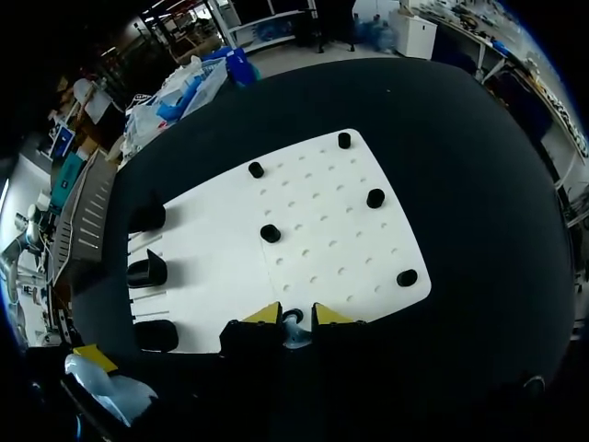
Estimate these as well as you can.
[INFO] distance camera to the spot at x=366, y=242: 13.1 centimetres
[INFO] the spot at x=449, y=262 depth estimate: 11.9 centimetres
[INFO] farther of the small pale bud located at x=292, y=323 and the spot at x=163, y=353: The spot at x=163, y=353
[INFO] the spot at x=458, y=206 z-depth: 12.9 centimetres
